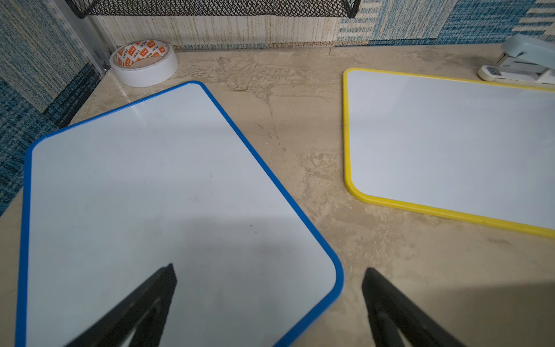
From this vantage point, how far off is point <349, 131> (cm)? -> It's about 22.8 cm away.
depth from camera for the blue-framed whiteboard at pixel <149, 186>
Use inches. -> That's 7.4 in.
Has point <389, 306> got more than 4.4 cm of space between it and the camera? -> Yes.
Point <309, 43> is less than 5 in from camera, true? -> No.
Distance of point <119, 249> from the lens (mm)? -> 158 mm from the camera.
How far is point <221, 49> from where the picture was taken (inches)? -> Point <221, 49> sits about 13.1 in away.
